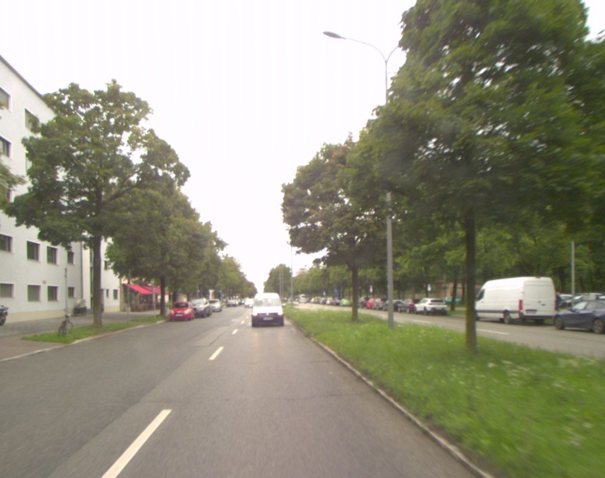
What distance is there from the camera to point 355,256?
841 inches

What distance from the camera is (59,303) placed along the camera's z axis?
115 feet

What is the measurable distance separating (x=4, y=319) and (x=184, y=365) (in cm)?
1864

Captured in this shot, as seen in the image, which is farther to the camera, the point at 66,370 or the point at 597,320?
the point at 597,320

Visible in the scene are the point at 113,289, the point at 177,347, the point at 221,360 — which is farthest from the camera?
the point at 113,289

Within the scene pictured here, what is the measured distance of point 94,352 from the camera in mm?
15539

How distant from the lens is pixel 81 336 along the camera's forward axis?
19.9 metres

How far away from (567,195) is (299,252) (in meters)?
17.8

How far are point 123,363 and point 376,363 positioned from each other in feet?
22.3

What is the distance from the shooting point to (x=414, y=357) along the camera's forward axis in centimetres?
1092

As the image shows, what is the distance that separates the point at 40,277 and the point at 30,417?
2882cm

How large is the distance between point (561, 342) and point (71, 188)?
71.8 feet

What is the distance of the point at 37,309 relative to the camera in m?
31.1

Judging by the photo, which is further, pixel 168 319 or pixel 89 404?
pixel 168 319

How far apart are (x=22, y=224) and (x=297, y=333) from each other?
51.5 feet

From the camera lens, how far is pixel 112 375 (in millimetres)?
10521

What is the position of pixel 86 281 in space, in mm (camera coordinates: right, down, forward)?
(-19613, 3832, 42277)

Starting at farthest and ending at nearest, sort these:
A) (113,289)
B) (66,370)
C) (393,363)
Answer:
1. (113,289)
2. (66,370)
3. (393,363)

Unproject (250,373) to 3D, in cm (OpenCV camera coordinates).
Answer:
(-120, 301, 1056)

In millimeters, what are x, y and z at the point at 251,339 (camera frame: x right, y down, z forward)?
(-2089, 3958, 18641)

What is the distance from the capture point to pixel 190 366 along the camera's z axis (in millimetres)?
11598

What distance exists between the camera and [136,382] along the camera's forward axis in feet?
31.0

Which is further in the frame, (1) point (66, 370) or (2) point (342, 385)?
(1) point (66, 370)
